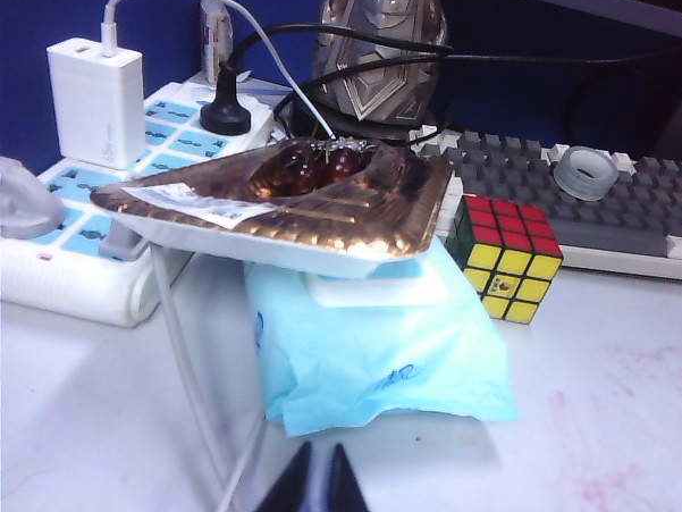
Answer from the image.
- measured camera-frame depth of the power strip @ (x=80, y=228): 28.0 centimeters
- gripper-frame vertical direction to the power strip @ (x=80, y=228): down
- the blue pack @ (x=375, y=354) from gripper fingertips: 13.5 centimeters
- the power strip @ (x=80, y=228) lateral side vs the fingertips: left
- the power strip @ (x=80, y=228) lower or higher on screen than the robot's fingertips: higher
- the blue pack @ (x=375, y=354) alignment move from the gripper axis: right 0.9 centimeters; down 7.6 centimeters
